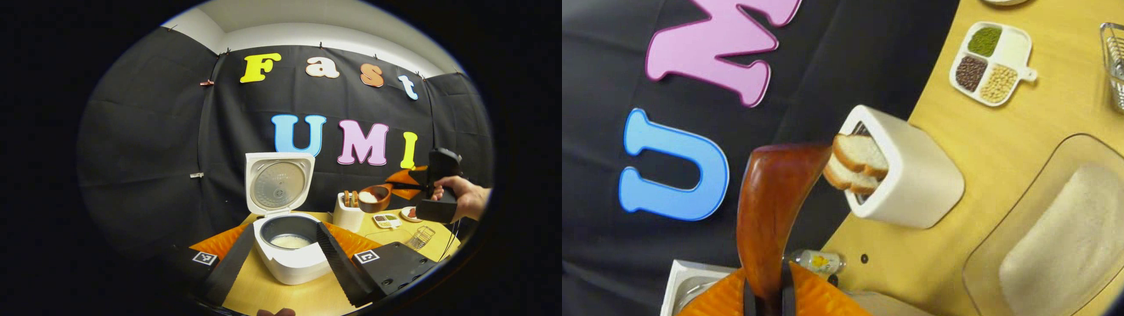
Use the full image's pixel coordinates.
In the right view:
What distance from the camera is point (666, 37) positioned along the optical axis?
0.455 metres

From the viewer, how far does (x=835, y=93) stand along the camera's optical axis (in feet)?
2.052

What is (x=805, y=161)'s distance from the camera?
90mm

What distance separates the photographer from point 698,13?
1.486 feet

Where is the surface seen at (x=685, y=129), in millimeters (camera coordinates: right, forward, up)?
(-369, 564, 76)

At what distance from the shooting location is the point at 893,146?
38.6 cm

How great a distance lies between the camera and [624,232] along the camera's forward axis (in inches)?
22.46

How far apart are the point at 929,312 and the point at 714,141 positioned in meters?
0.623

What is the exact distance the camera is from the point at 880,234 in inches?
23.35

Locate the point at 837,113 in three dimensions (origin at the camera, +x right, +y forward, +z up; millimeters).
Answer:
(-12, 650, 118)

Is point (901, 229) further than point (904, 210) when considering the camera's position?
Yes

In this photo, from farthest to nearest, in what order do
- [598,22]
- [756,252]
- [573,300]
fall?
[573,300] → [598,22] → [756,252]

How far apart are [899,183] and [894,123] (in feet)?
0.520

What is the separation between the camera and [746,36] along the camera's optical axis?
510mm

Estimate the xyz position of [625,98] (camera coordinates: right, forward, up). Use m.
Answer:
(-0.505, 0.481, 0.163)

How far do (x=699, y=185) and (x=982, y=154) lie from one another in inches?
25.45

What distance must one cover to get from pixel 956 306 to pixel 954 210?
18.4cm

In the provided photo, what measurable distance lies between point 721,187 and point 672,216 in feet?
0.591

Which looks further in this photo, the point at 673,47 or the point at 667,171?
the point at 667,171

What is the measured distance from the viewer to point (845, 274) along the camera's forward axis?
649mm

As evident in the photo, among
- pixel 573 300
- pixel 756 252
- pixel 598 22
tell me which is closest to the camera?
pixel 756 252

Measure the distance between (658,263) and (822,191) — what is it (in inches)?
21.91

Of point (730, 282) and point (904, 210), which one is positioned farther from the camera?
point (904, 210)
